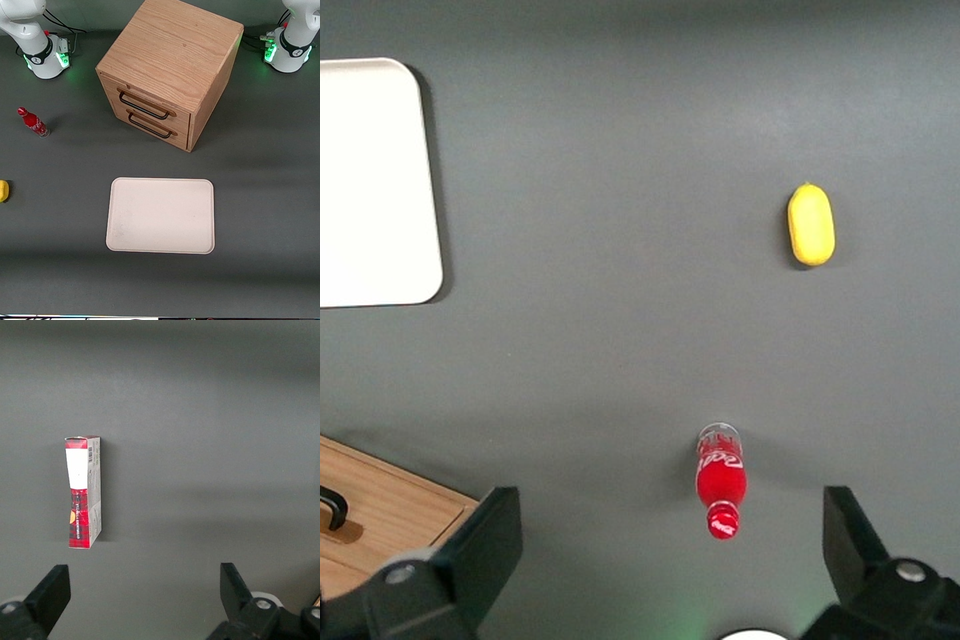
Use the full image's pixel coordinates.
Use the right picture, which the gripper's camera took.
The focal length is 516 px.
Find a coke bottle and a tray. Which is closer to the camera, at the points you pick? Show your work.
Coke bottle: at (720, 473), depth ≈ 51.3 cm
Tray: at (346, 185), depth ≈ 57.2 cm
Depths: 51.3 < 57.2
Closer: coke bottle
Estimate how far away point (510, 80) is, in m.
0.558
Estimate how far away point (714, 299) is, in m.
0.603
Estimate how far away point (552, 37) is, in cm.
55.1
